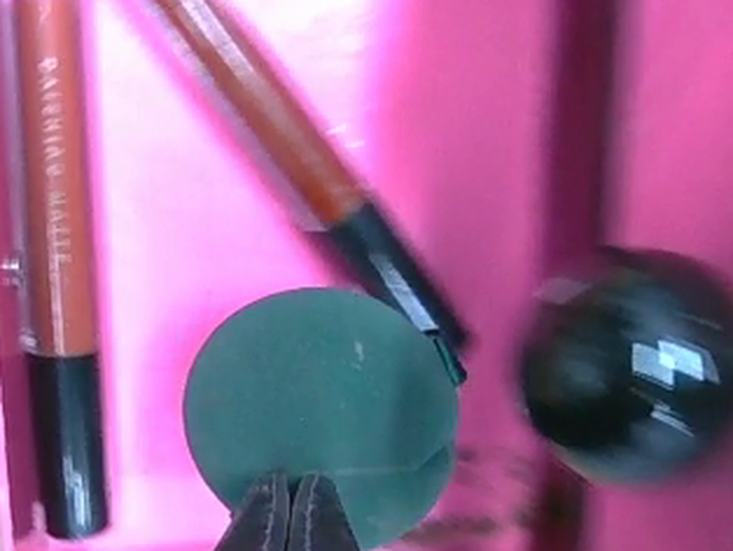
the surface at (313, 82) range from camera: 18.0 cm
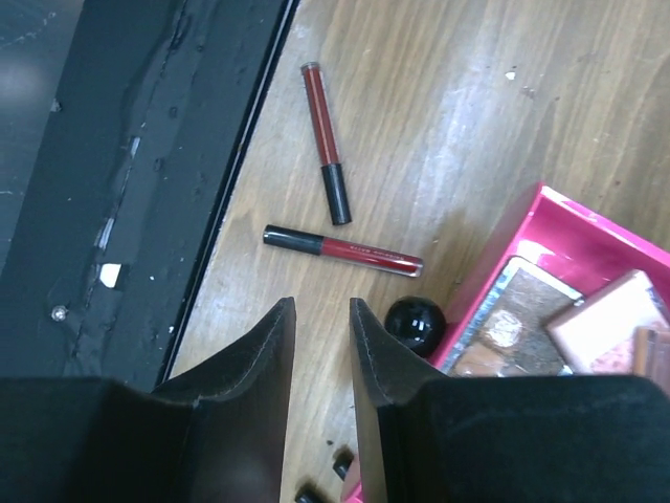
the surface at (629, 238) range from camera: 17.7 cm
